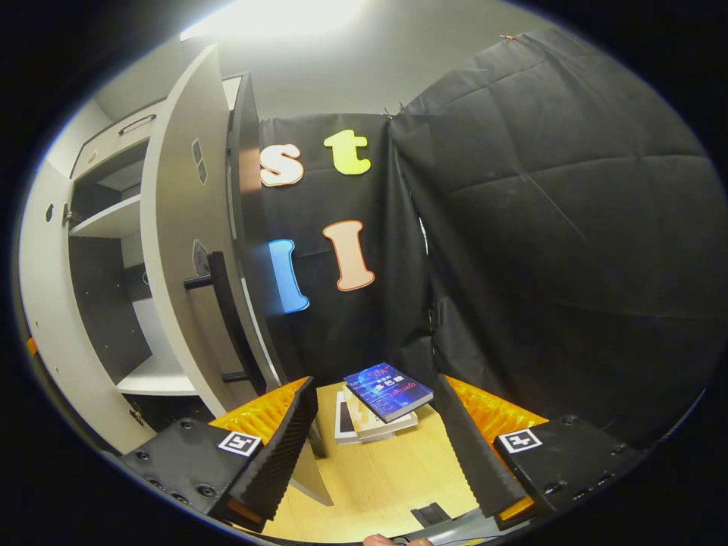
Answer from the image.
nearer of pixel (302, 294) and pixel (566, 202)	pixel (566, 202)
further back: pixel (268, 353) or pixel (538, 376)	pixel (538, 376)
pixel (480, 169) range from camera	61.2 cm
depth to pixel (327, 123)	95.9 cm
camera range to pixel (542, 151)	39.6 cm
